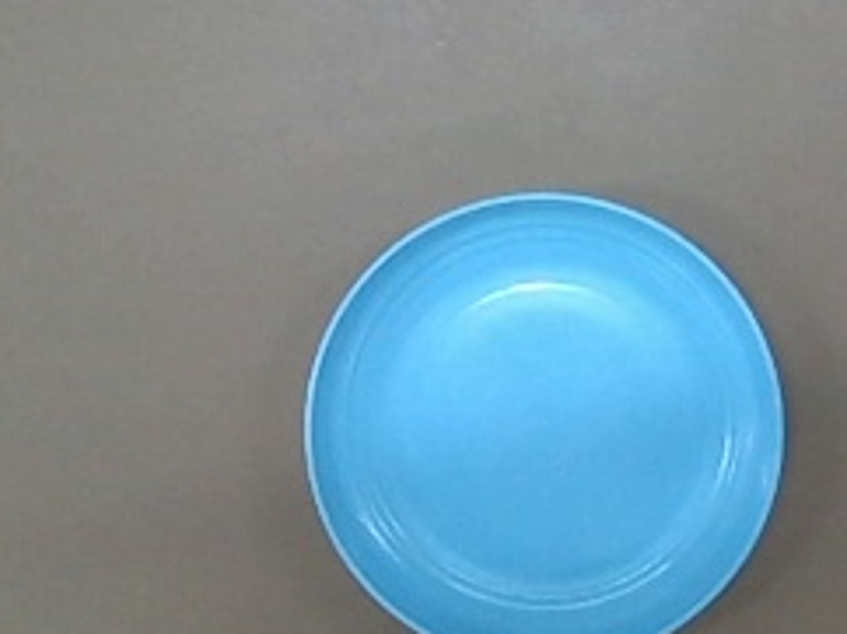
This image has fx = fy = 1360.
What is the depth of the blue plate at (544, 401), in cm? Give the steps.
True size ≈ 19.6 cm
Edges: (309, 430), (782, 430)
Size in the image = 782 - 309 = 473 px
Depth = focal length * true size / size in the image = 1360 * 19.6 / 473 = 56.4 cm
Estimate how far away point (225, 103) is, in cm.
58.0
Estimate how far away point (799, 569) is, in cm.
58.2
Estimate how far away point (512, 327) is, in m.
0.576
